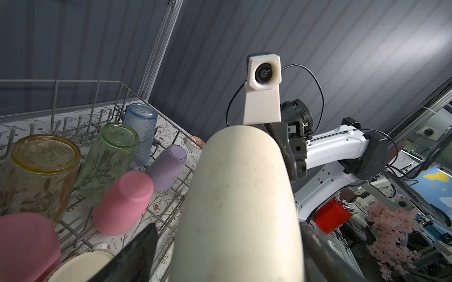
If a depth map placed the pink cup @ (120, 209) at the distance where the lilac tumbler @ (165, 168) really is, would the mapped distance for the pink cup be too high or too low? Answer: too high
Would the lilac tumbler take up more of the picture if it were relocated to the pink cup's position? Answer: yes
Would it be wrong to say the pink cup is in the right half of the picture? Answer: yes
